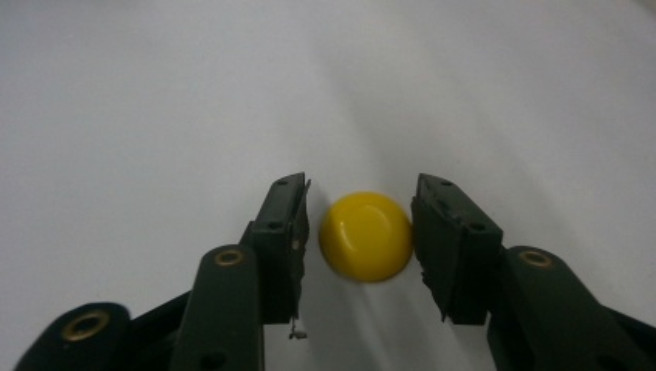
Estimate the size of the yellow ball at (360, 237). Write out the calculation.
Real size ≈ 2.4 cm
Edge pixels: (321, 237), (410, 237)
Size in pixels = 410 − 321 = 89 px
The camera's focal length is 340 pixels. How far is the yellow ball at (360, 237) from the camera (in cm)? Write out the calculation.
Distance = focal length × real size ÷ size in pixels = 340 × 2.4 ÷ 89 = 9.2 cm
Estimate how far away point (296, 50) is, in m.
0.143
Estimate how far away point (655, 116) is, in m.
0.128
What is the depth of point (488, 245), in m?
0.067
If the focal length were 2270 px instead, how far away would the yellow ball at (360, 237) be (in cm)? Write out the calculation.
Distance = focal length × real size ÷ size in pixels = 2270 × 2.4 ÷ 89 = 61.2 cm
